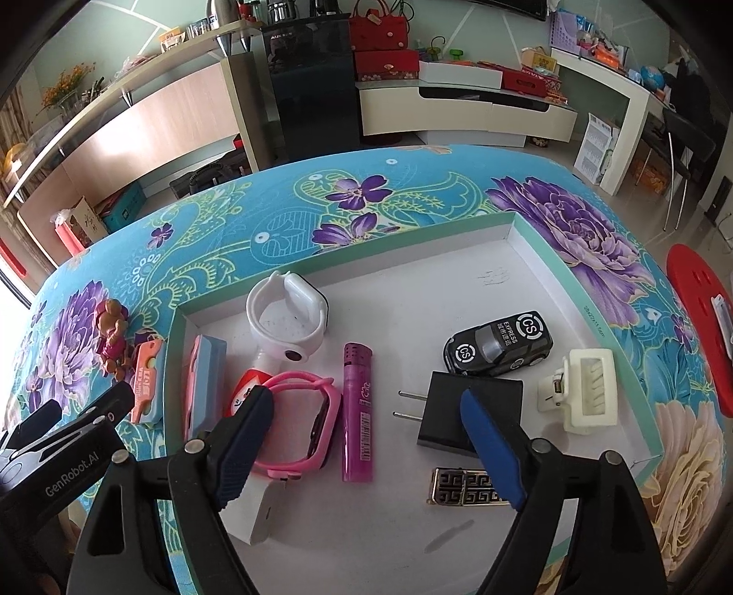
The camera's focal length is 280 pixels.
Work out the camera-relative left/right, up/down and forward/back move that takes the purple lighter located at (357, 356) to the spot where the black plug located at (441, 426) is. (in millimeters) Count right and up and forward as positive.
(+41, -30, -35)
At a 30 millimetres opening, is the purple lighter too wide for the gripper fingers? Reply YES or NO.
NO
